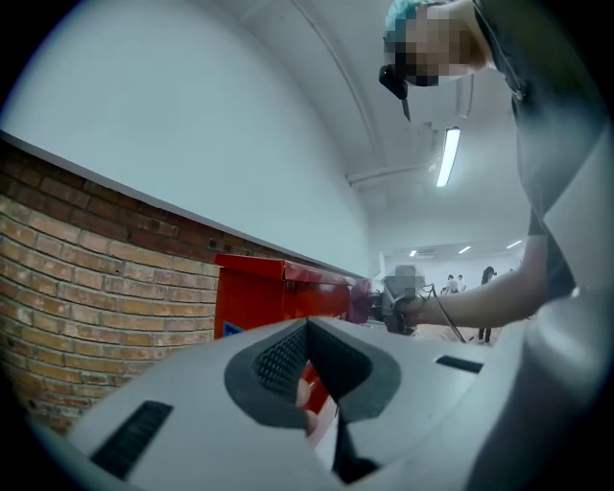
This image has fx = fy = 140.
Tell me by how much the spot at column 390, row 153 is farther from the camera than the spot at column 313, row 304.
=> My estimate is 158.7 cm.
Tell me by how much the spot at column 379, row 226 is farther from the camera than the spot at column 407, row 308.
=> My estimate is 304.4 cm.
Tell me by how much the spot at column 211, row 139 is farther from the camera than the spot at column 231, row 340.
=> My estimate is 36.1 cm.
Can you tell how far the spot at column 186, row 321 is from the camera?
=> I'd say 43.5 cm.
What is the distance between the spot at column 211, row 139 and the spot at column 390, row 153, measured point to point?
=> approx 241.1 cm
So how far is the spot at column 231, row 340 from the spot at column 407, row 308?
=> It's about 37.1 cm.
